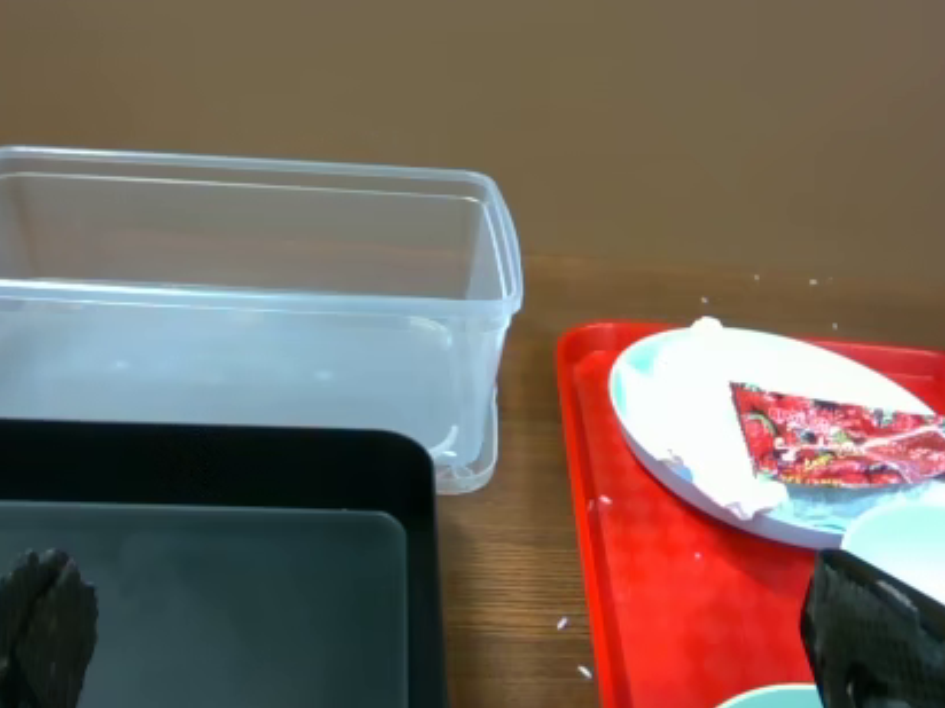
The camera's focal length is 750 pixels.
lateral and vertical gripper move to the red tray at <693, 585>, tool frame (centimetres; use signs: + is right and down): 10.6, 16.9
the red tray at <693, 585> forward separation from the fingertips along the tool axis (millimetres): 167
